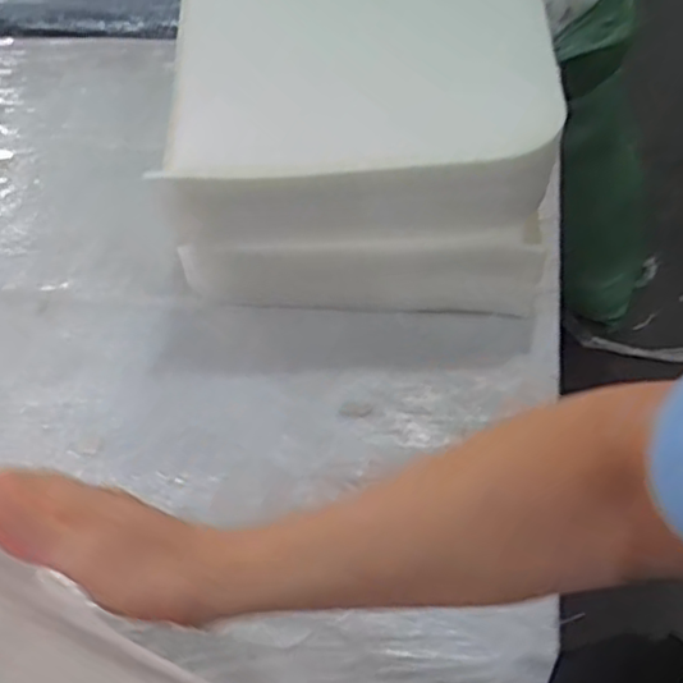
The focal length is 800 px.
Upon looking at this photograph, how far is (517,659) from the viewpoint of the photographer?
0.757m

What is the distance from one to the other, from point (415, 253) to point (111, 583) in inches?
22.30

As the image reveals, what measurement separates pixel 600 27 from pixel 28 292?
87.7 cm

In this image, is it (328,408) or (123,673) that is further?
(328,408)

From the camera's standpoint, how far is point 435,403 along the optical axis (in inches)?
35.65

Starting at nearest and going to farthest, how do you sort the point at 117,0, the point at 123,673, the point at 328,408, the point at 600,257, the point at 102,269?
the point at 123,673 → the point at 328,408 → the point at 102,269 → the point at 117,0 → the point at 600,257

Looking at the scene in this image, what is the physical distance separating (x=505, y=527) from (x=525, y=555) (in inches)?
0.76

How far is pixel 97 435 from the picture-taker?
90.1 cm

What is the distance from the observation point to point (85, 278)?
1037 millimetres

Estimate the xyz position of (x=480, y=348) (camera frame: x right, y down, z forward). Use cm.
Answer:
(16.3, 0.9, 96.6)

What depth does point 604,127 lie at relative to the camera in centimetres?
134.6

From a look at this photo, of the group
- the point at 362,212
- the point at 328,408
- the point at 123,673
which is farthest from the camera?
the point at 328,408

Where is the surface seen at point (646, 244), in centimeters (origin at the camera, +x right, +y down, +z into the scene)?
(60.1, -19.0, 164.0)

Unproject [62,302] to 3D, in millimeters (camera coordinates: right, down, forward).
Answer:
(-362, -50, 1016)

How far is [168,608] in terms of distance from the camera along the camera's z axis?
396 mm

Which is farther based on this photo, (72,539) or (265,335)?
(265,335)

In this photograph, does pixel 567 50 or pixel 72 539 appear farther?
pixel 567 50

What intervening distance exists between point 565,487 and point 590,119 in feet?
3.407

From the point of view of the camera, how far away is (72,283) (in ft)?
3.370

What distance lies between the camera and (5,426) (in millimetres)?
921

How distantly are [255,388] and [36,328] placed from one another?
30.7 cm

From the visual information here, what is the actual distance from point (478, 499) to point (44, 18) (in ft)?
4.009

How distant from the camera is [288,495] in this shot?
891 millimetres
